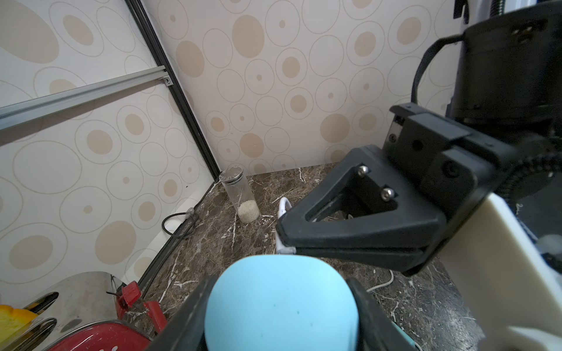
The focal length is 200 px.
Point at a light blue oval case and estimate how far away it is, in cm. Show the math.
Pixel: (282, 302)
Opposite edges: (207, 303), (355, 303)
Apparent span = 355 - 207 = 148 px
Actual span: about 5.4 cm
Distance = focal length * actual span / apparent span = 200 * 5.4 / 148 = 7.3 cm
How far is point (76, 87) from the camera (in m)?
0.466
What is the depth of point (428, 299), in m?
0.325
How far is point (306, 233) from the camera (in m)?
0.104
